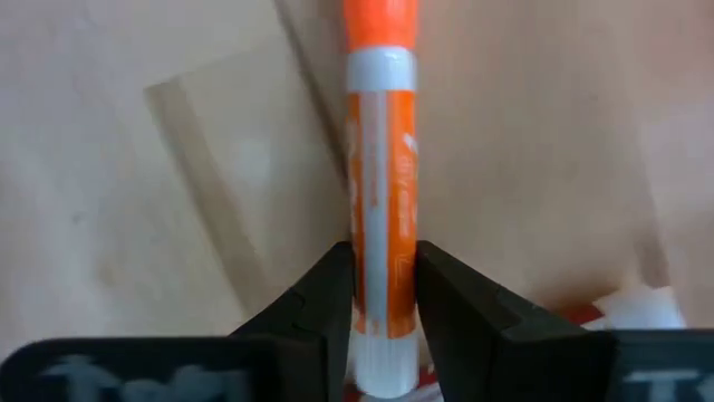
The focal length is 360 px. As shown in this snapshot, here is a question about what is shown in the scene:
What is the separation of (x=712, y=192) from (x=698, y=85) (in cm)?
3.3

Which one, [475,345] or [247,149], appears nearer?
[475,345]

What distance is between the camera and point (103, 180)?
10.4 cm

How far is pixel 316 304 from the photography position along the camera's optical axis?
0.069 m

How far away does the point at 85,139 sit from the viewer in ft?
0.335

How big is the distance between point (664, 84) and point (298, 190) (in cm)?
11.0

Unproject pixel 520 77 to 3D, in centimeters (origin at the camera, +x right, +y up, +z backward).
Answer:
(4.7, 3.4, -10.2)

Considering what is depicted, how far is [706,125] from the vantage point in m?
0.105

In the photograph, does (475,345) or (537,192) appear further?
(537,192)

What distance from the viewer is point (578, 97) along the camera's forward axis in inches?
4.07

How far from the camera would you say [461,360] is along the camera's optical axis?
7.7 centimetres

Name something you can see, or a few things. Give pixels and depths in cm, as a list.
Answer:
- orange-and-white marker (382, 201): 9.2 cm

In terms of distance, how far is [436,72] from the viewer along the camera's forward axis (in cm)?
10.1

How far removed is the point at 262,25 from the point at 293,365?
88 millimetres

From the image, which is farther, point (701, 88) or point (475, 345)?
point (701, 88)

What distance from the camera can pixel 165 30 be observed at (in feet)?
0.320

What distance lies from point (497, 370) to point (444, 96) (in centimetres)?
7.1

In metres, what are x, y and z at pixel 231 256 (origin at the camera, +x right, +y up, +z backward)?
(-0.037, -0.018, -0.109)
